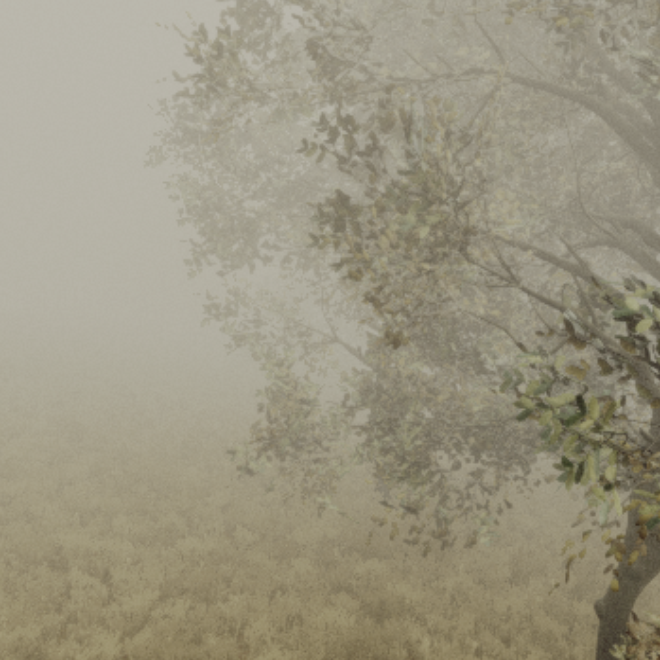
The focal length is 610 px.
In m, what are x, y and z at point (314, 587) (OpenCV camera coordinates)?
(-0.13, 4.20, 11.00)

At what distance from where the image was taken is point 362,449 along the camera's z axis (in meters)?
11.8

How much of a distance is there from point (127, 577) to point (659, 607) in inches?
391

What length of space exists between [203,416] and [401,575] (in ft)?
43.7

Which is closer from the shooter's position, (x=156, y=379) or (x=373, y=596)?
(x=373, y=596)

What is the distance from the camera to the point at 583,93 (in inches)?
338

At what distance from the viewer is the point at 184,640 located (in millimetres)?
9041

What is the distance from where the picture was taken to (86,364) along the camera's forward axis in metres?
32.5

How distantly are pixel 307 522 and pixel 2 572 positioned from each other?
5978 mm

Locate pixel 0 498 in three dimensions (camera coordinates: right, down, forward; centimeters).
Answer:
(-616, 307, 1326)

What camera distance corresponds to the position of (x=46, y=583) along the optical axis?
9.82 m

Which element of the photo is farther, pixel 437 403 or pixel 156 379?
pixel 156 379

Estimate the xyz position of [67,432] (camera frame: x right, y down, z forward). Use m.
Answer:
(-7.10, 2.63, 18.66)

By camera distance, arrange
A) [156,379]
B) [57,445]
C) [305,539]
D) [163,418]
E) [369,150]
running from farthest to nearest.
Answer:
[156,379], [163,418], [57,445], [305,539], [369,150]

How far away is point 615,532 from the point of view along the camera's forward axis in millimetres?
16625

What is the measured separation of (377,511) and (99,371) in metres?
19.4

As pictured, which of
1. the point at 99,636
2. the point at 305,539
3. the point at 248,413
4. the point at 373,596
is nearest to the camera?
the point at 99,636

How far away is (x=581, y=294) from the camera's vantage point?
769 centimetres

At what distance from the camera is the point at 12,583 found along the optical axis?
10.3 metres

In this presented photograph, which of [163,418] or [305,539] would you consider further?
[163,418]

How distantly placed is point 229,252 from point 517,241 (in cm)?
918

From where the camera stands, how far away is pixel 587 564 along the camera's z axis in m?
13.2
